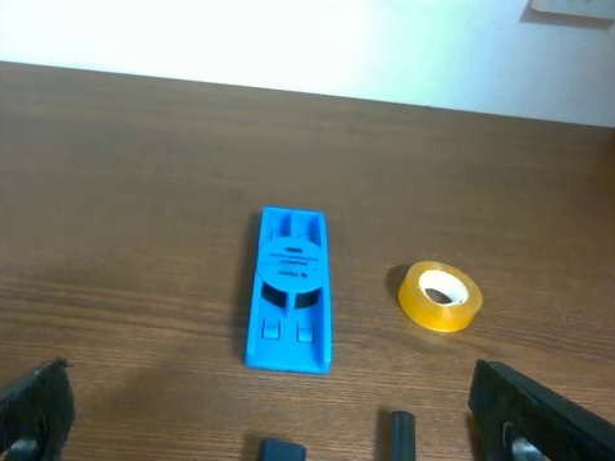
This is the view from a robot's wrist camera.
Work out how far point (610, 110) is from the camera's viewpoint. -> The camera is 66.2 cm from point (610, 110).
Tell me the distance between the camera and point (208, 393). -> 23.9 cm.
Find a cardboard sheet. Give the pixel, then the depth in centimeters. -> I don't see the cardboard sheet anywhere in the frame.
Can you measure the small yellow tape roll seen at (442, 295) to point (9, 328)? -> Approximately 30.4 cm.
What's the depth of the flat blue plastic case in this frame? -> The camera is 27.9 cm from the flat blue plastic case.
